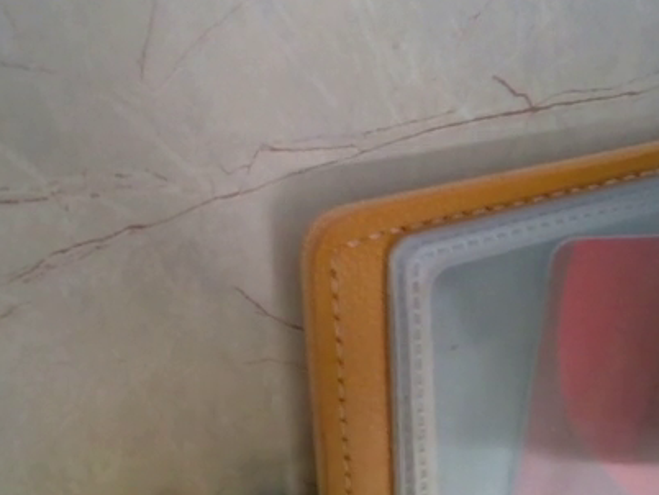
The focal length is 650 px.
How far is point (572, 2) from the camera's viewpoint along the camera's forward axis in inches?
3.43

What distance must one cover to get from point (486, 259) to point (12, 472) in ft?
0.211

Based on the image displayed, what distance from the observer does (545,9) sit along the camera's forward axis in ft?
0.281

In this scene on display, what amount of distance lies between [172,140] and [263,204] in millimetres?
13

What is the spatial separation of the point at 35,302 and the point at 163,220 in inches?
0.65

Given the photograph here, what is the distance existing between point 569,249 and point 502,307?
0.013 m

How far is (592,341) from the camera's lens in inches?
3.67

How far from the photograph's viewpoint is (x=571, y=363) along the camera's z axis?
93 millimetres

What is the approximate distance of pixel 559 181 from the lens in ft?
0.297

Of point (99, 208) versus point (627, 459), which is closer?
point (99, 208)

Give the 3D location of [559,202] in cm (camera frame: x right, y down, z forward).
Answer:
(3.1, -0.6, 9.1)

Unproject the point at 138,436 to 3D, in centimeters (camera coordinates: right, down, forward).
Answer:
(-2.4, 2.3, 7.7)

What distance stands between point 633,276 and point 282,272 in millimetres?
50

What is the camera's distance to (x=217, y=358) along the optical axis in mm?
79

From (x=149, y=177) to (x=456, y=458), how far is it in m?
0.056

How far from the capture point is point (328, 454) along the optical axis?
83mm

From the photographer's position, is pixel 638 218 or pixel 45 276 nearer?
pixel 45 276

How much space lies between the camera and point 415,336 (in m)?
0.083

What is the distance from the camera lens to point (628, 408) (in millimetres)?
97

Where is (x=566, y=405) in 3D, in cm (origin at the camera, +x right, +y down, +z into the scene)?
(3.4, 2.3, 9.4)
